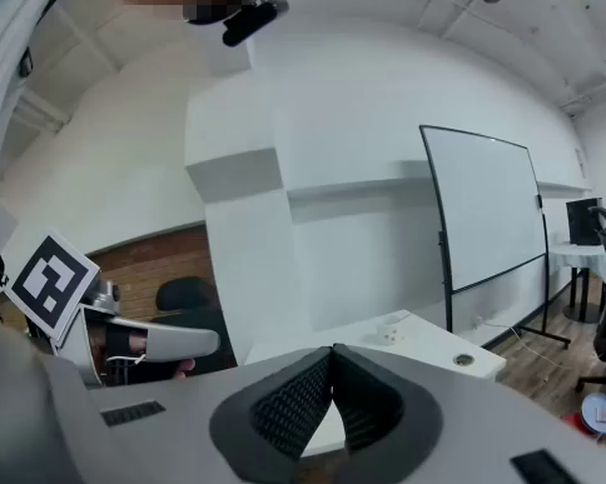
Straight-line distance, pixel <381, 270> to pixel <238, 84> (cm)? A rough figure will do. Reply in plain English. The estimated distance from pixel <238, 84> to pixel <381, 270> is 122 centimetres.
Pixel <432, 95> and pixel <405, 201>: distance (cm)? A rough figure will do. Reply in plain English. The distance separating pixel <432, 95> and pixel <405, 201> is roughly 85 centimetres.
Need depth of pixel <432, 95> from the camera. Give it in cm. A rough figure will do. Reply in plain English. Seen from the camera, pixel <432, 95> lies at a depth of 96 centimetres.
Ranking pixel <242, 183> and pixel <472, 314> by distance from the camera, which comes out farther? Reply in plain English. Between pixel <242, 183> and pixel <472, 314>, the one lying at greater depth is pixel <472, 314>.
Judging from the image, how far is pixel <242, 183> from pixel <425, 223> (cm)? A rough figure will do. Reply in plain English. The segment joining pixel <242, 183> and pixel <425, 223> has a length of 108 centimetres.
Can you tell how far pixel <425, 223> is from the camera (cm)? A rough figure will do. Reply in plain English. The picture puts pixel <425, 223> at a depth of 105 centimetres.
How far does pixel <381, 270> lie from the point of view of this shot (cm)? A rough figure will do. Reply in plain English. From the viewpoint of this photo, pixel <381, 270> is 103 centimetres away.
